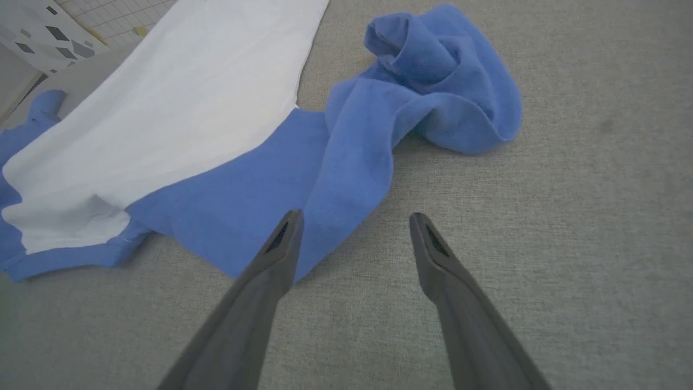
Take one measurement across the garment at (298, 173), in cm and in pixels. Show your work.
Actual span ≈ 24.7 cm
Edges: (187, 247), (492, 47)
Span in the image = √((492 − 187)² + (247 − 47)²) = 365 px
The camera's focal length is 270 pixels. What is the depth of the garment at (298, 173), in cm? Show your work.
Distance = focal length × actual span / span in the image = 270 × 24.7 / 365 = 18.3 cm
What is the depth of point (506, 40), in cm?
20.1
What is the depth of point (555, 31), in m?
0.196
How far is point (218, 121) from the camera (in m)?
0.238
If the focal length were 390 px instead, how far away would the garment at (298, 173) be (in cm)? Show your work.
Distance = focal length × actual span / span in the image = 390 × 24.7 / 365 = 26.4 cm
